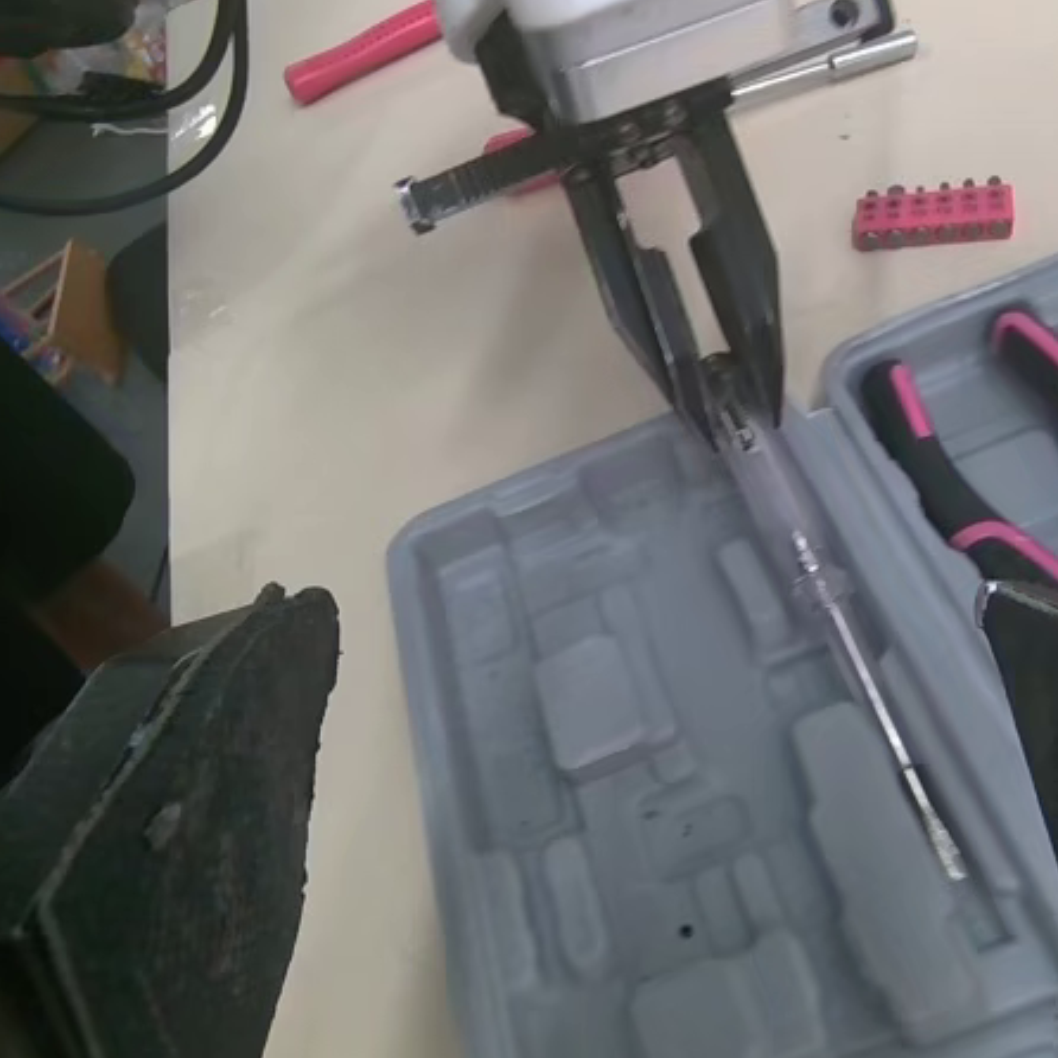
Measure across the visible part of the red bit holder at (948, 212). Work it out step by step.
Real span ≈ 4.8 cm
Edge pixels: (854, 221), (1014, 206)
Span in pixels = √((1014 − 854)² + (221 − 206)²) = 161 px
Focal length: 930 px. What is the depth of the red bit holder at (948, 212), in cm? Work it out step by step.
Depth = focal length × real span ÷ span in pixels = 930 × 4.8 ÷ 161 = 27.7 cm
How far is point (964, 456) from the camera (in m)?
0.232
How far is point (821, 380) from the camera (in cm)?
24.8
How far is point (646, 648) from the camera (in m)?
0.223
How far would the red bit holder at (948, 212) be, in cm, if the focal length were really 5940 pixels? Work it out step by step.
Depth = focal length × real span ÷ span in pixels = 5940 × 4.8 ÷ 161 = 177.1 cm
